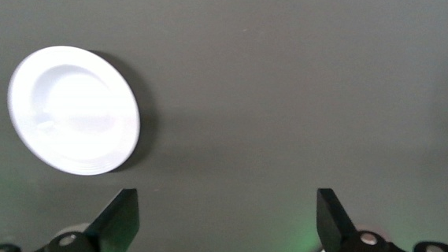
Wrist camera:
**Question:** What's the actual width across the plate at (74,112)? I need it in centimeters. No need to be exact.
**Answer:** 22 centimeters.

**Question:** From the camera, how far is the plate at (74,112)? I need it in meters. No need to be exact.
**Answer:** 0.51 meters.

